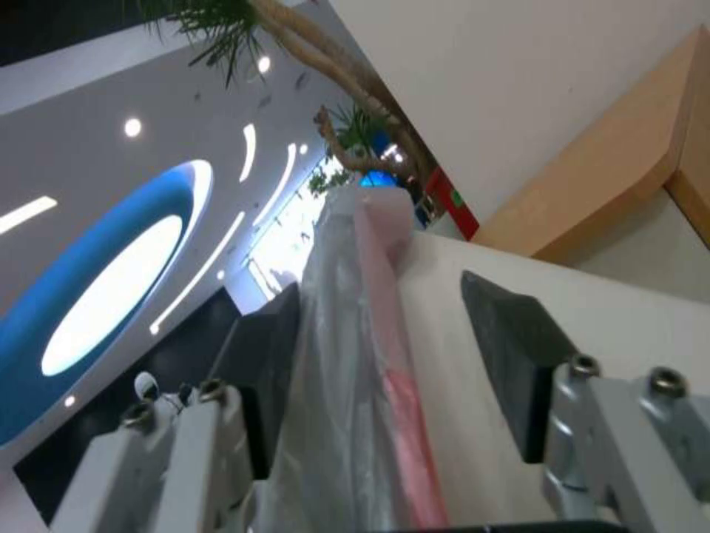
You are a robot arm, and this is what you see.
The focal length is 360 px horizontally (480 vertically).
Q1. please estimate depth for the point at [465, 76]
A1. approx. 70.7 centimetres

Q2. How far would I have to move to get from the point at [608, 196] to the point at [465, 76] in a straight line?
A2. approx. 46.0 centimetres

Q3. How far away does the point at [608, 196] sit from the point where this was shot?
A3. approx. 31.1 centimetres

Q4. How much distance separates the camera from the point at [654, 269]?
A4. approx. 31.0 centimetres

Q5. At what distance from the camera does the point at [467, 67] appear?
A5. approx. 69.9 centimetres

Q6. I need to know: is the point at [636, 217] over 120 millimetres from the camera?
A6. yep

